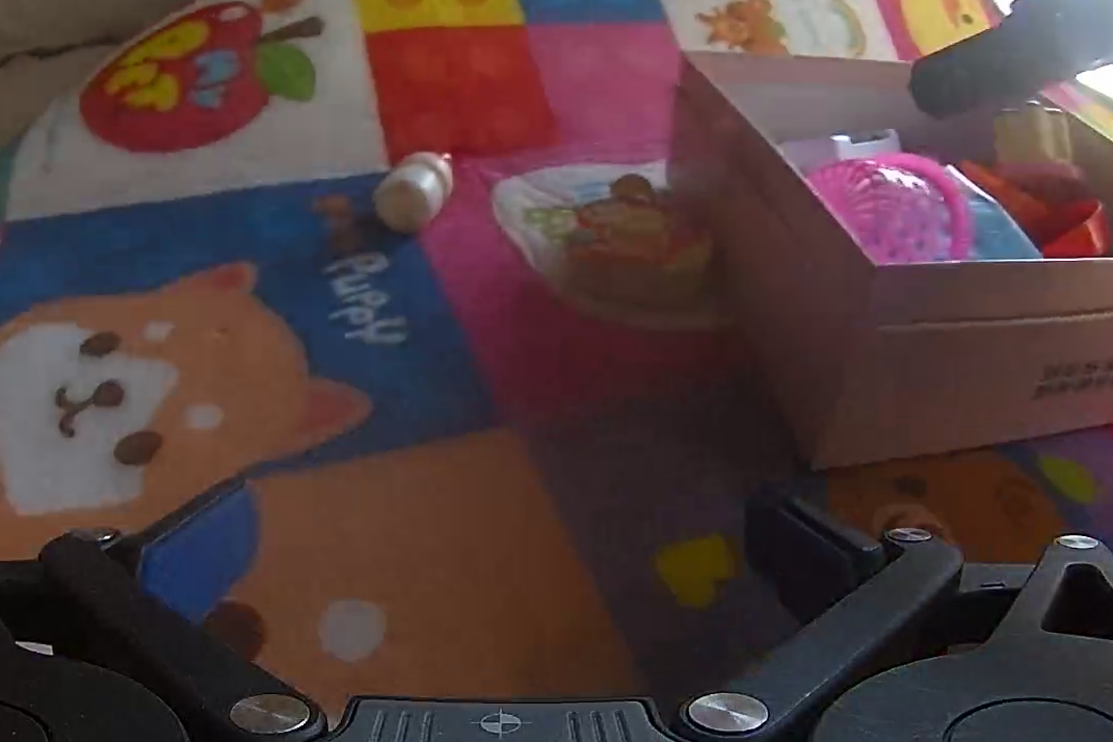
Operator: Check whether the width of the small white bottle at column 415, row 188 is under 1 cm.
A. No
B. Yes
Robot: A
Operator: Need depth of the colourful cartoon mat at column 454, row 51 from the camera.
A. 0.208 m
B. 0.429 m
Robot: B
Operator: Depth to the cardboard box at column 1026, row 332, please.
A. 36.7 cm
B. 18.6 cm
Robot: B
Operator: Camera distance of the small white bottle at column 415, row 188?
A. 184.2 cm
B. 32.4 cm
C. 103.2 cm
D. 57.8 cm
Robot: B
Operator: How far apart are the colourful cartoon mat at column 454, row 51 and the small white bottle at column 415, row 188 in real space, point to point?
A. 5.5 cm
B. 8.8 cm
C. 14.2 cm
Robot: C
